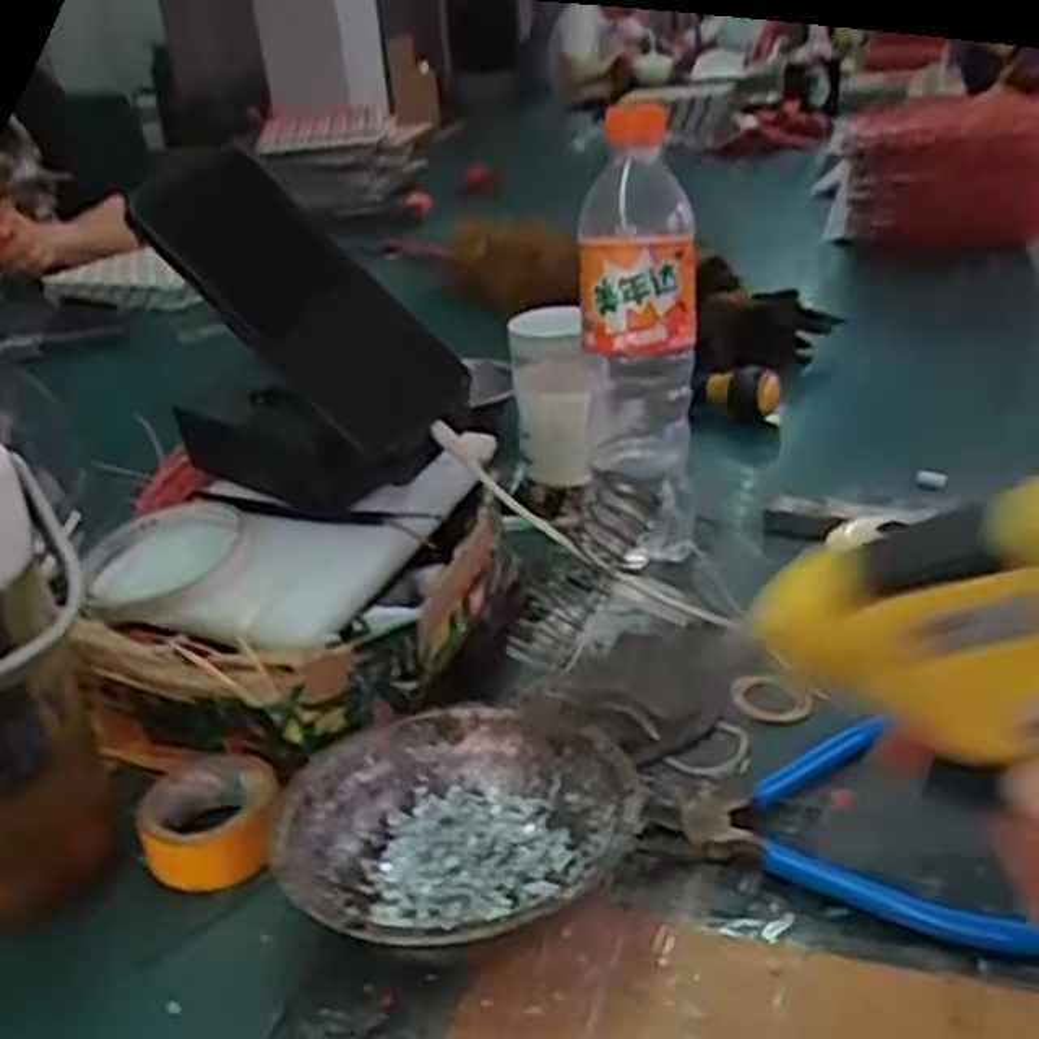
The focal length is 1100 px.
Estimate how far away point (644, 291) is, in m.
0.564
